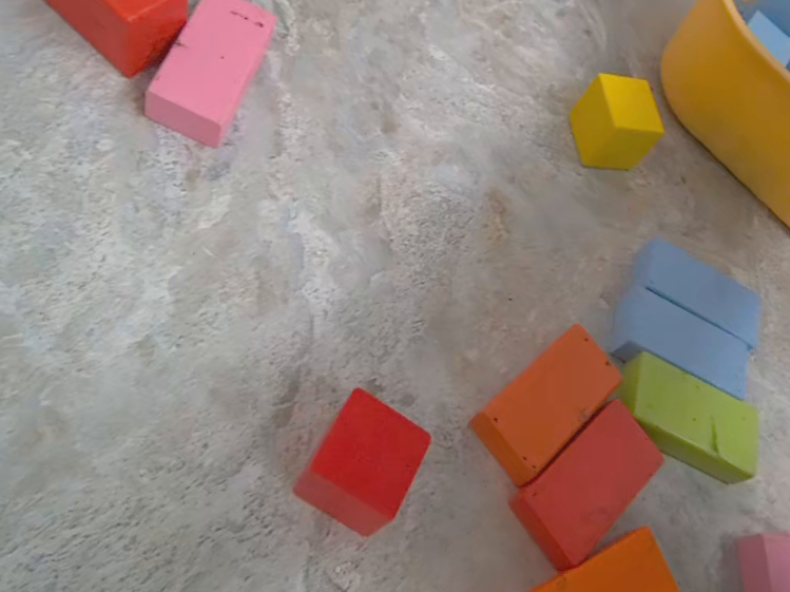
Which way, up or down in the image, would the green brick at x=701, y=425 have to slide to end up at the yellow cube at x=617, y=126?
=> up
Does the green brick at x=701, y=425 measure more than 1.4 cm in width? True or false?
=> true
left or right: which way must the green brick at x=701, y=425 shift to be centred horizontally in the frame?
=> left
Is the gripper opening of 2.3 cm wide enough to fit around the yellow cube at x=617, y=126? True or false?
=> false
